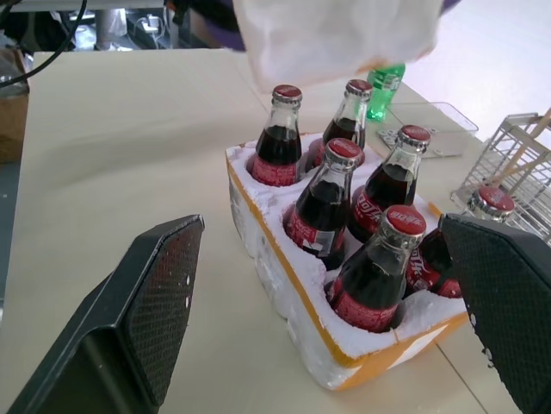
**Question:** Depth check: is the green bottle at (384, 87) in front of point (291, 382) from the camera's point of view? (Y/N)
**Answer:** N

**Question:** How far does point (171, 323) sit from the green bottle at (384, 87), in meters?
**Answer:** Around 0.630 meters

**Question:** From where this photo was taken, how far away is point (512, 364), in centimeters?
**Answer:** Around 6.9 centimeters

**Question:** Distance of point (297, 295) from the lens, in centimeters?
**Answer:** Around 27.8 centimeters

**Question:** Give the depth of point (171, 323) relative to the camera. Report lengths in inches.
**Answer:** Around 3.0 inches

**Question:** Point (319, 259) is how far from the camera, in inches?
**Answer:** Around 11.1 inches

